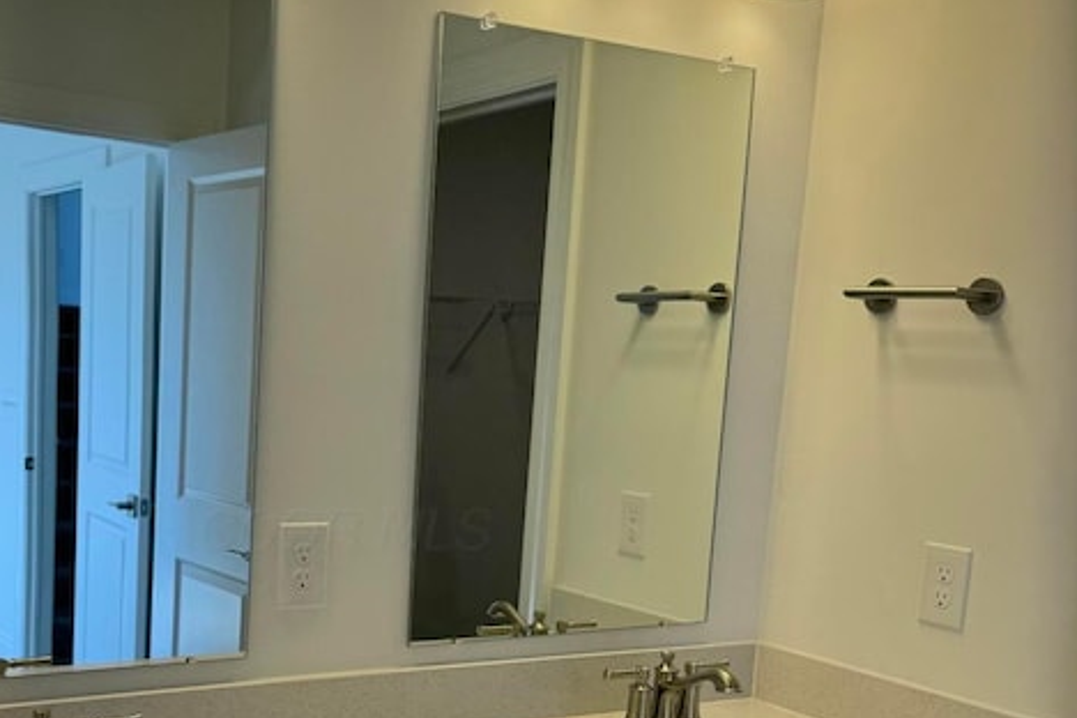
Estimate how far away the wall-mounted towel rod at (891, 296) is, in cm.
197.9
